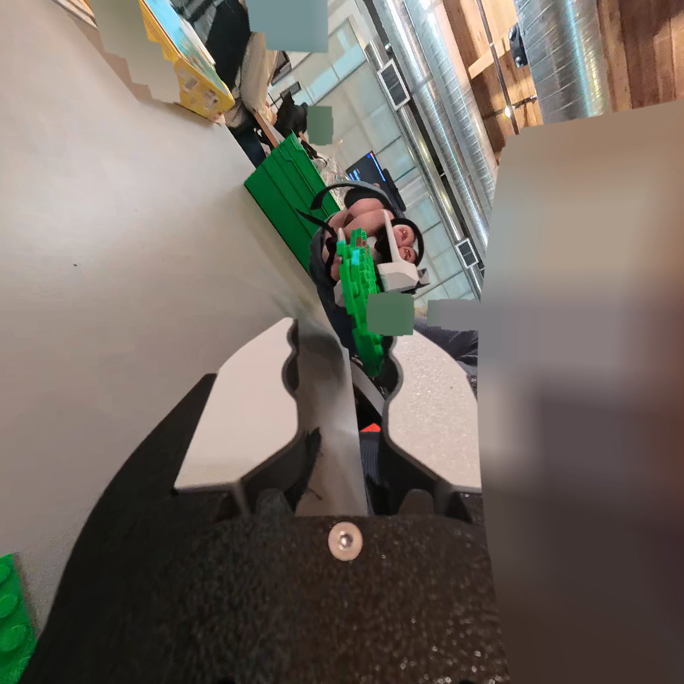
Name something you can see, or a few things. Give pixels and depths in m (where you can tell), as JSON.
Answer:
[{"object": "green brick", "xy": [11, 611], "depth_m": 0.076}, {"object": "flat green panel", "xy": [285, 192], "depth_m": 0.543}, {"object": "plate", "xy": [357, 296]}, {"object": "yellow set box", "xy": [196, 78], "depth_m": 0.427}]

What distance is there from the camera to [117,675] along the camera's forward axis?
0.120 ft

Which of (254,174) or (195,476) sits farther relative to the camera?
(254,174)

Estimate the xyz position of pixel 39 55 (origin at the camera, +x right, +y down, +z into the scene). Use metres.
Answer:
(-0.228, -0.216, 0.216)

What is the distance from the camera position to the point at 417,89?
450.3 cm

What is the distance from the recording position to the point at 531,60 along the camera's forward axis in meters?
2.159

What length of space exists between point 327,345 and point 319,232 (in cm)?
19.1

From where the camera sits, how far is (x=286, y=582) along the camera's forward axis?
0.146ft

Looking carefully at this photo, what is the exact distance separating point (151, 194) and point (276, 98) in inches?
230.67

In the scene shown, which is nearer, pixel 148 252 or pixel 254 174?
pixel 148 252

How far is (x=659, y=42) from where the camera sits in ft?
7.117

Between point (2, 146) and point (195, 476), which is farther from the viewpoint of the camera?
point (2, 146)

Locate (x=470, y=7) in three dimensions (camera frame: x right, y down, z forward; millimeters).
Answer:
(1618, -4204, 3605)

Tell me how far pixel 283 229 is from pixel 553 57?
280.5 centimetres

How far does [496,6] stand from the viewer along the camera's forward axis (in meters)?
3.217

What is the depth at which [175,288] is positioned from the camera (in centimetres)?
21.1

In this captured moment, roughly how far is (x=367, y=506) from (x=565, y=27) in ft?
10.194

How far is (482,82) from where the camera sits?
4.109m
